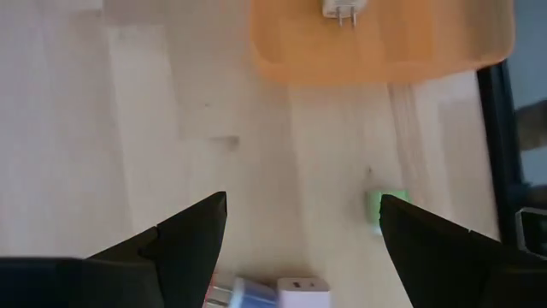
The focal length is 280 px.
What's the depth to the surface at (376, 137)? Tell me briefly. The surface at (376, 137) appears at a camera distance of 0.254 metres.
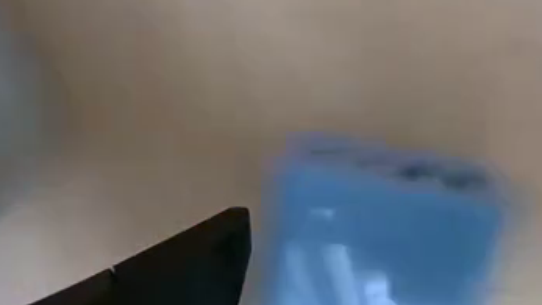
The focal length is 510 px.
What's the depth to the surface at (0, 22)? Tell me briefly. The surface at (0, 22) appears at a camera distance of 0.113 metres.
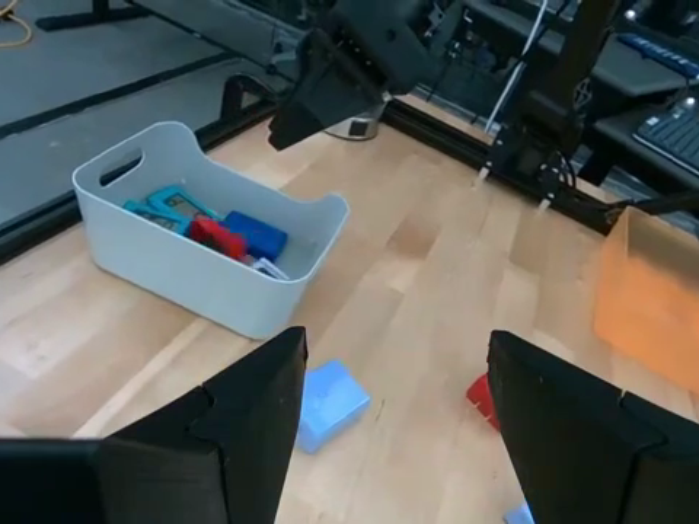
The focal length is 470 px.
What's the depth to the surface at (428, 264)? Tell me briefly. The surface at (428, 264) appears at a camera distance of 0.543 metres.
